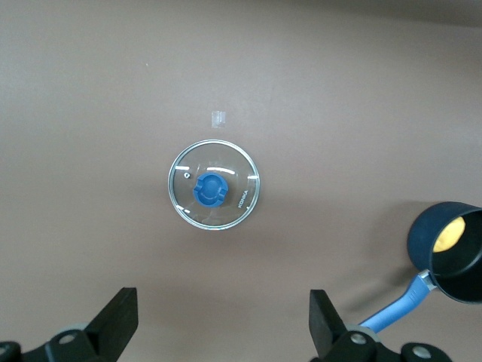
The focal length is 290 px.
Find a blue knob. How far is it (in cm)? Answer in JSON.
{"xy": [209, 191], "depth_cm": 50.6}
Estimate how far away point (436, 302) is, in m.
0.587
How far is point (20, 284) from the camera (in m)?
0.588
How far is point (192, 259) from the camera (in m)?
0.576
